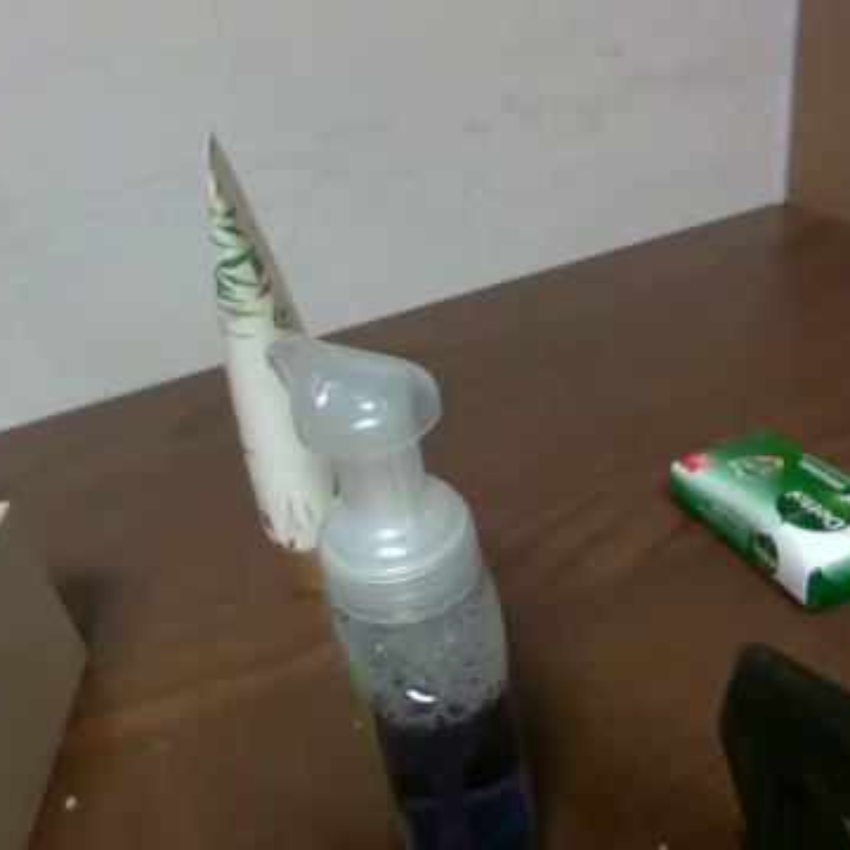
Q: The green packet at pixel (818, 530): how far in front of the fingers, along the direction the hand points? I need it in meters.
A: 0.182 metres
Q: If the gripper were to line up with the green packet at pixel (818, 530), would it shift left or right?
A: right
